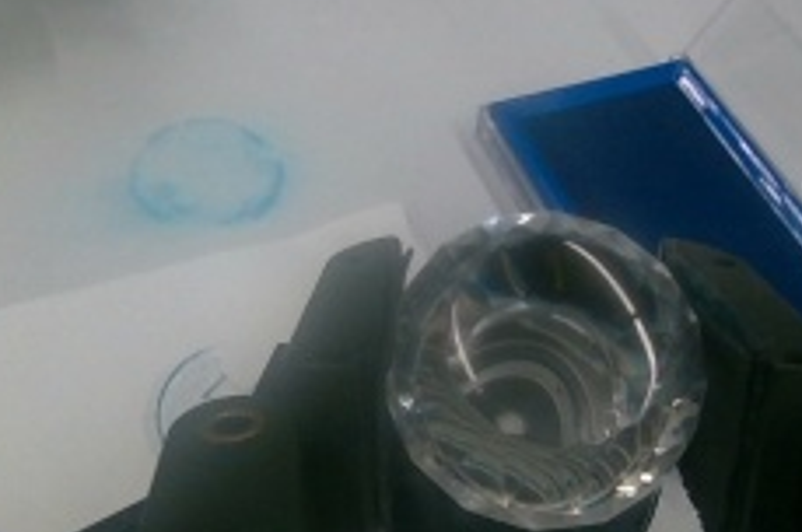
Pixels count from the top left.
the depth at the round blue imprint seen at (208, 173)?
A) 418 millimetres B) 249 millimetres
B

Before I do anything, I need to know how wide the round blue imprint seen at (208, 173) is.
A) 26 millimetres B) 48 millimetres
B

